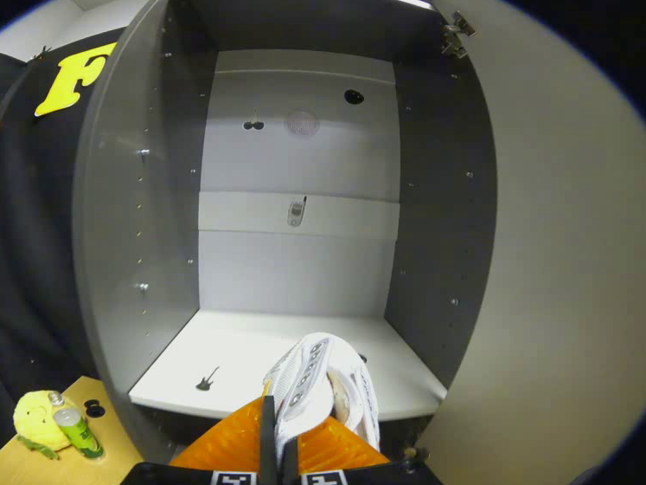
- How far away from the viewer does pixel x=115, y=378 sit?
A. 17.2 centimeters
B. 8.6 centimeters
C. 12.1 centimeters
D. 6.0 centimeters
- A.
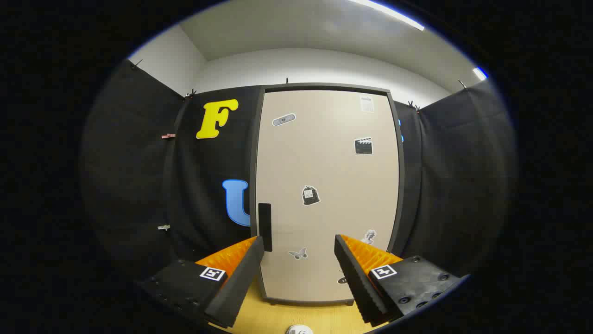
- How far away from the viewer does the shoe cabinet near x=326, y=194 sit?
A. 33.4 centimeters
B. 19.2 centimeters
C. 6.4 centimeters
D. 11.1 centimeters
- A.
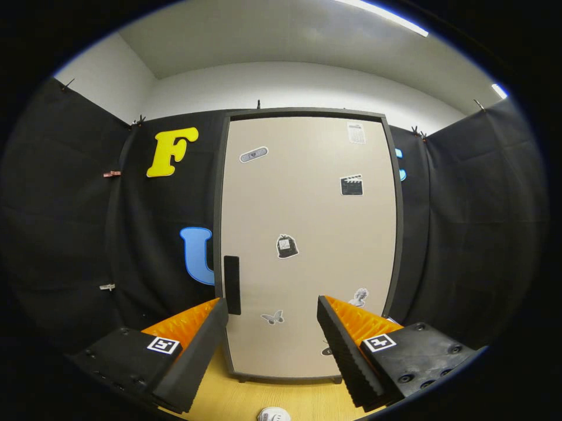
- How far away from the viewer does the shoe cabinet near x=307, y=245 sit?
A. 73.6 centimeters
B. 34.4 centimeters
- B.
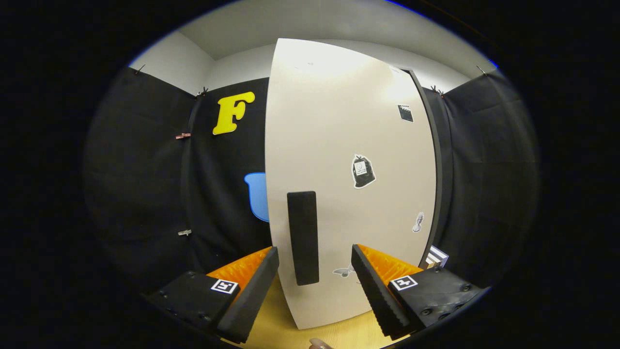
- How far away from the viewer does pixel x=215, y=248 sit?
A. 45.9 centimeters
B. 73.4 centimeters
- B.
